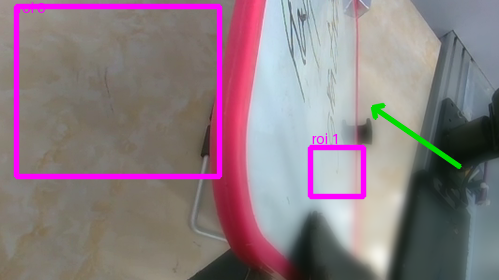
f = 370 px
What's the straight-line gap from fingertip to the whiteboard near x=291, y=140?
1.8 inches
